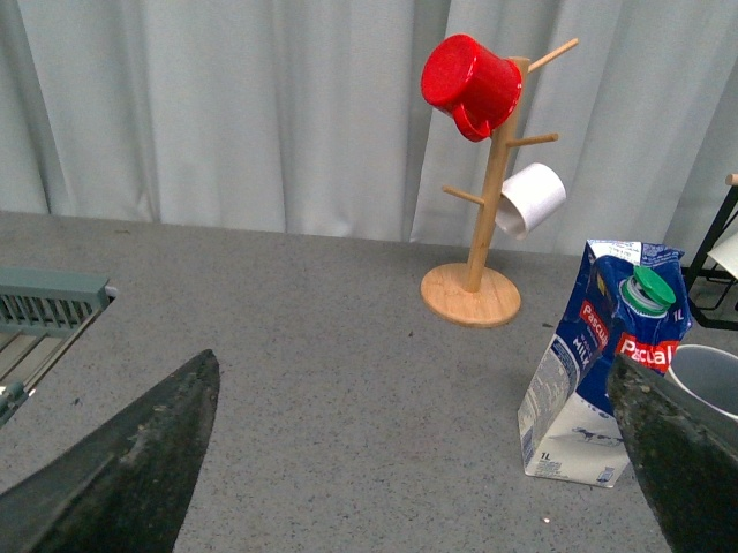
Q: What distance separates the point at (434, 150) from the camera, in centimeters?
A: 62.4 centimeters
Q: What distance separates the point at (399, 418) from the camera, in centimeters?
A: 43.7 centimeters
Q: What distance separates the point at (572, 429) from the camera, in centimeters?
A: 34.4 centimeters
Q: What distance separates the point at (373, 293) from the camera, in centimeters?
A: 60.5 centimeters
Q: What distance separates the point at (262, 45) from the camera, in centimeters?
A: 58.5 centimeters
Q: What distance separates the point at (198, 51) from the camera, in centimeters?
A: 59.2 centimeters
